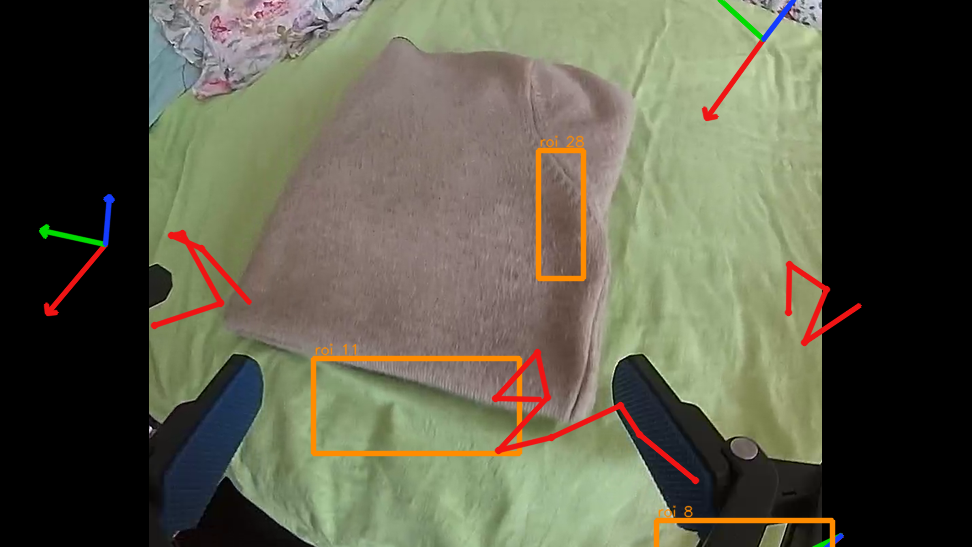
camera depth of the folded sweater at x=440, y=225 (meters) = 0.24
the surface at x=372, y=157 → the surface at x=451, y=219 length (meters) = 0.08
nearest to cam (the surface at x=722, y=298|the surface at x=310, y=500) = surface at x=310, y=500
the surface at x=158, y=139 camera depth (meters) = 0.42
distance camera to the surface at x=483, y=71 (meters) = 0.32
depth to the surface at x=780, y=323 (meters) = 0.23
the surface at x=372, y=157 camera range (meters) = 0.26
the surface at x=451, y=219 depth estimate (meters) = 0.24
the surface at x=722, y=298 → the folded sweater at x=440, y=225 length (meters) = 0.19
